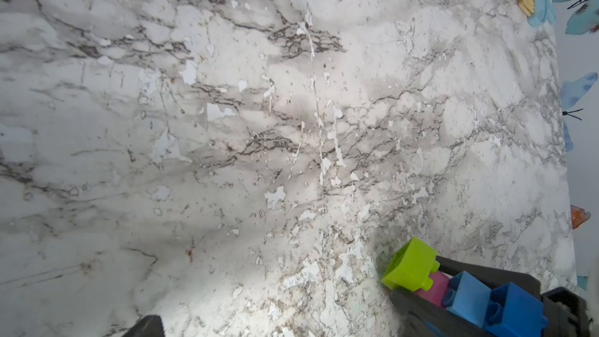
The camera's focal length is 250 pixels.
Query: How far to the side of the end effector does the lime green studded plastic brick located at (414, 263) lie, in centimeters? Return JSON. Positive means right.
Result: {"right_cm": 10}
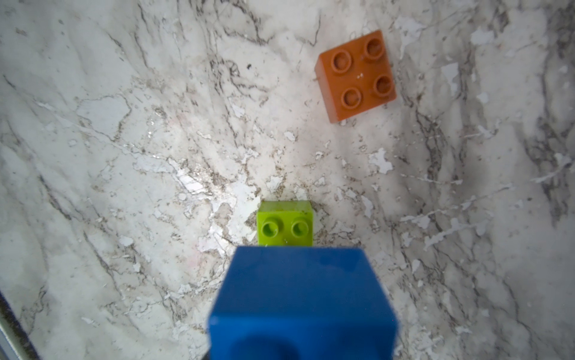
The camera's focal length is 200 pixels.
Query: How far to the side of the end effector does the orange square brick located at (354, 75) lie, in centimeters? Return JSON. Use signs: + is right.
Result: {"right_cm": 3}
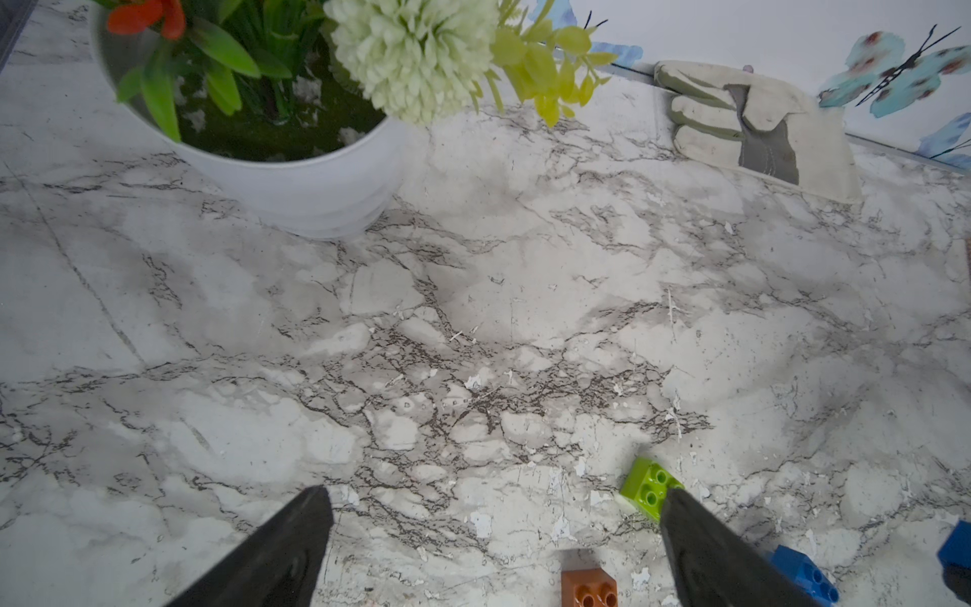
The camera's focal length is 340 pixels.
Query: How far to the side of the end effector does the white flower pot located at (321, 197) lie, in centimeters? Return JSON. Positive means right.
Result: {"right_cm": -8}
